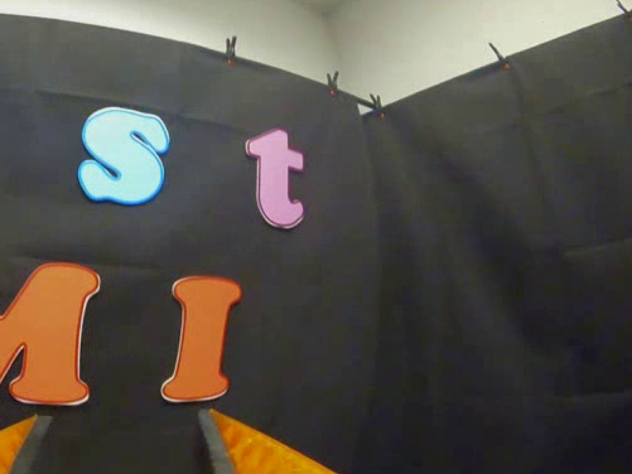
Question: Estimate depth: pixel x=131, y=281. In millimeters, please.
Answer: 558 millimeters

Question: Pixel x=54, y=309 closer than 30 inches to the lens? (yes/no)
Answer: yes

